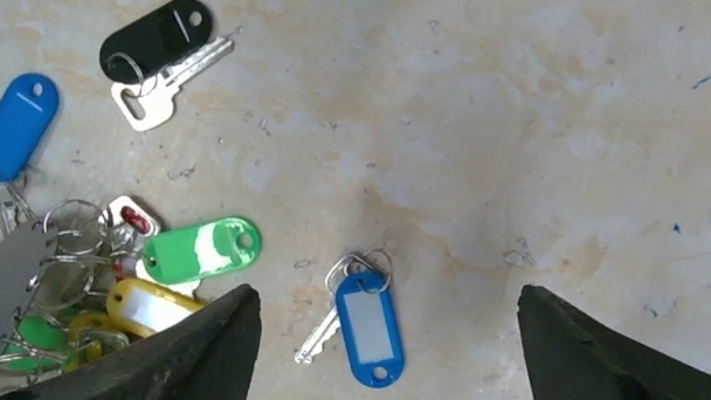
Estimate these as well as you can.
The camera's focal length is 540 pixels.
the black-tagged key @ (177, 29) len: 0.05 m
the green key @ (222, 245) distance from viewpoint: 0.22 m
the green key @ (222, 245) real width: 0.02 m
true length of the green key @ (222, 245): 0.05 m
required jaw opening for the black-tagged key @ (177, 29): 0.02 m
